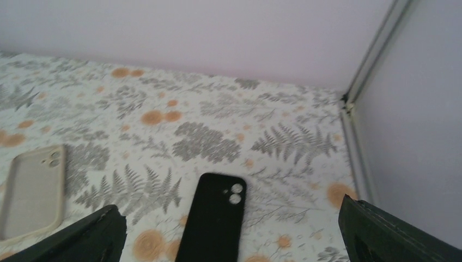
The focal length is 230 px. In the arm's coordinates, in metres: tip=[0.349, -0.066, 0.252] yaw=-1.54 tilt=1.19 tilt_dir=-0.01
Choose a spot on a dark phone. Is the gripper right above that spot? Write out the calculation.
Dark phone: at (209, 245)
Where the gripper would land: below the picture
Offset right in the picture ≈ -0.019 m
Offset up in the picture ≈ 0.062 m
Picture right, in the arm's axes = (cos(yaw), sin(yaw)) = (cos(-1.54), sin(-1.54)) = (0.031, -1.000)
Picture up, in the arm's axes = (-sin(yaw), cos(yaw)) = (1.000, 0.031)
Move = offset right × picture right + offset up × picture up = -0.019 × (0.031, -1.000) + 0.062 × (1.000, 0.031) = (0.061, 0.021) m
New position = tip + move = (0.349, -0.066) + (0.061, 0.021) = (0.410, -0.045) m
Length of the move = √(0.061² + 0.021²) = 0.065 m
Lined up (within 0.02 m)? 0.065 ≥ 0.02, so no
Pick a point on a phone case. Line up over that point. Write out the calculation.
Phone case: at (31, 210)
Where the gripper would land: below the picture
Offset right in the picture ≈ -0.279 m
Offset up in the picture ≈ 0.102 m
Picture right, in the arm's axes = (cos(yaw), sin(yaw)) = (cos(-1.54), sin(-1.54)) = (0.031, -1.000)
Picture up, in the arm's axes = (-sin(yaw), cos(yaw)) = (1.000, 0.031)
Move = offset right × picture right + offset up × picture up = -0.279 × (0.031, -1.000) + 0.102 × (1.000, 0.031) = (0.093, 0.282) m
New position = tip + move = (0.349, -0.066) + (0.093, 0.282) = (0.442, 0.216) m
Length of the move = √(0.093² + 0.282²) = 0.297 m
Already lined up (within 0.02 m)? 0.297 ≥ 0.02, so no
